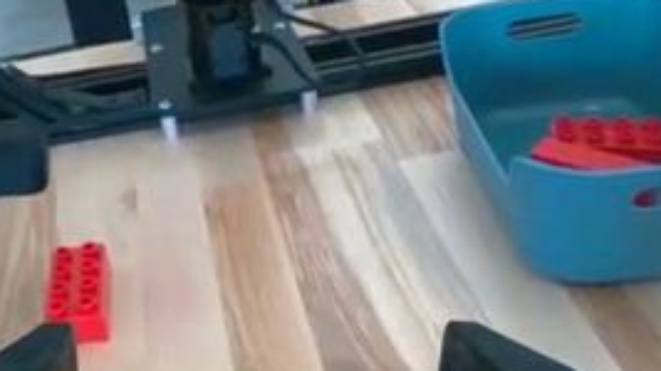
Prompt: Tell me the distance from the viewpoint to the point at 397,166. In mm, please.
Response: approximately 543 mm

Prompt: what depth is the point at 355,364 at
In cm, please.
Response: approximately 39.8 cm

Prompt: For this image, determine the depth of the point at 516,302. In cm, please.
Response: approximately 43.1 cm

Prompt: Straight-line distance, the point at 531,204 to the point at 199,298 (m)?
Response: approximately 0.180 m

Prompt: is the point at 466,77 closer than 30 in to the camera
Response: yes

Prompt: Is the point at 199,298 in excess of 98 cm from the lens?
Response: no

